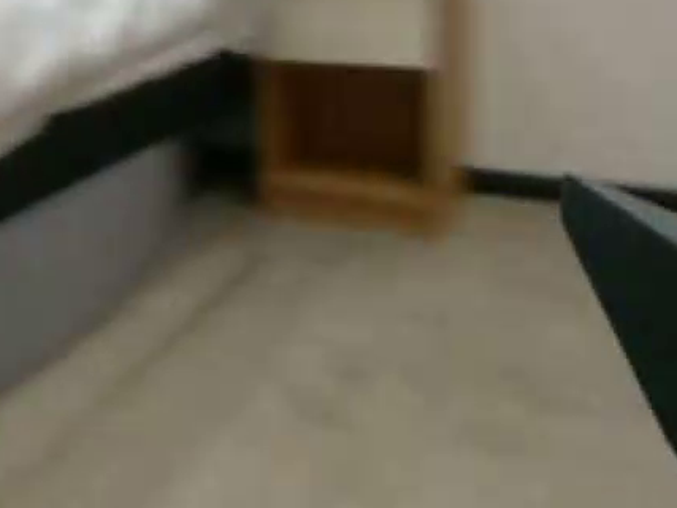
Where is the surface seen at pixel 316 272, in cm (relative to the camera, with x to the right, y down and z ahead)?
(-4.9, 2.5, 155.3)

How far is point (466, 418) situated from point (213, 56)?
78.1 centimetres

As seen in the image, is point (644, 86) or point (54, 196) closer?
point (54, 196)

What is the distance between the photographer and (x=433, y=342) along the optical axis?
1.319m

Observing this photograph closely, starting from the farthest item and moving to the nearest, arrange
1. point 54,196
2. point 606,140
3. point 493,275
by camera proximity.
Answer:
point 606,140 > point 493,275 > point 54,196

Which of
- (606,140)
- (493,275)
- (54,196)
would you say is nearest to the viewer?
(54,196)

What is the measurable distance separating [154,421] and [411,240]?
765mm

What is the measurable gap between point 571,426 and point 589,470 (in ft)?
0.301

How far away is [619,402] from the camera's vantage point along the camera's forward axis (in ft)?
3.904

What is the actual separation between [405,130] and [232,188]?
44.1cm

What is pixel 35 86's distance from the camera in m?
1.033

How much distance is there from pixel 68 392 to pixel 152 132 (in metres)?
0.484

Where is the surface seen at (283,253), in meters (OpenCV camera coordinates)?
(-0.119, -0.003, 1.625)

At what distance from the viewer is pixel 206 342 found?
1.278 meters

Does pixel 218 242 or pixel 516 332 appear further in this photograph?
pixel 218 242

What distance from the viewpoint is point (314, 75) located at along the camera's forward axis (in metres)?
1.989

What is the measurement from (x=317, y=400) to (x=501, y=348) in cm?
32.7

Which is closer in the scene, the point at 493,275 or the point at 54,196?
the point at 54,196

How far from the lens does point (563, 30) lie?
6.043ft

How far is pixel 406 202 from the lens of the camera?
68.03 inches

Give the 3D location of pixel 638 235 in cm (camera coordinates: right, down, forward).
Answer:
(4.2, -0.2, 12.1)

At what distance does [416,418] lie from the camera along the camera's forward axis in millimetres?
1126

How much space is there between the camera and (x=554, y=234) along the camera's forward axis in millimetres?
1761
